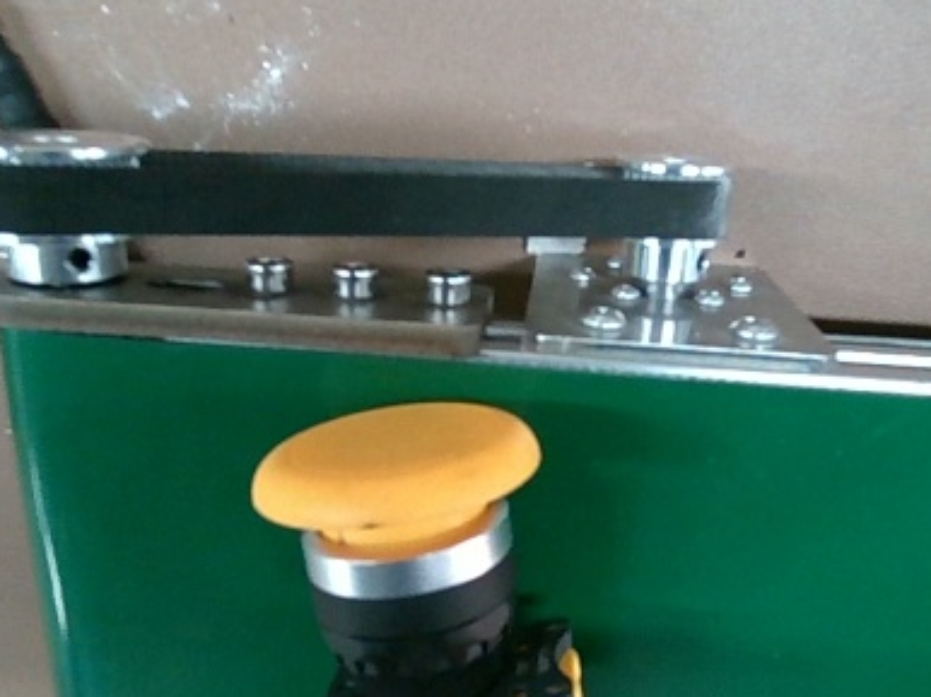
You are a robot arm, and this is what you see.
Tip to tip, the yellow-capped button at pixel (394, 483) measures about 39 millimetres.
Depth-wise, of the yellow-capped button at pixel (394, 483) and the black connector, the nearer is the yellow-capped button.
The Euclidean distance from the yellow-capped button at pixel (394, 483) to the black connector at pixel (13, 97) measures 133 millimetres.
